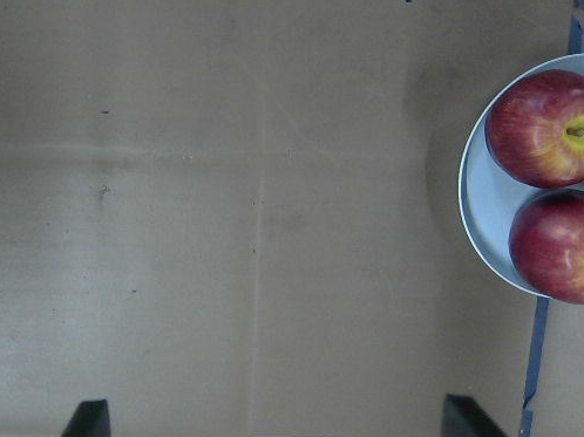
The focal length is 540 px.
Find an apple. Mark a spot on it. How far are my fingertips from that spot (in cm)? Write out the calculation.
Where the fingertips would meet: at (272, 411), depth ≈ 16.0 cm
Apple: at (547, 123), depth ≈ 34.3 cm
Forward = object depth - fingertip depth = 34.3 - 16.0 = 18.3 cm
Right of the fingertips ≈ 18.7 cm
Down from the fingertips ≈ -11.6 cm
Distance = sqrt(forward^2 + right^2 + down^2) = sqrt(18.3^2 + 18.7^2 + (-11.6)^2) = 28.6 cm
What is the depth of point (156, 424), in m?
0.45
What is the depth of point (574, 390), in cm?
44.8
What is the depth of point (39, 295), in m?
0.43
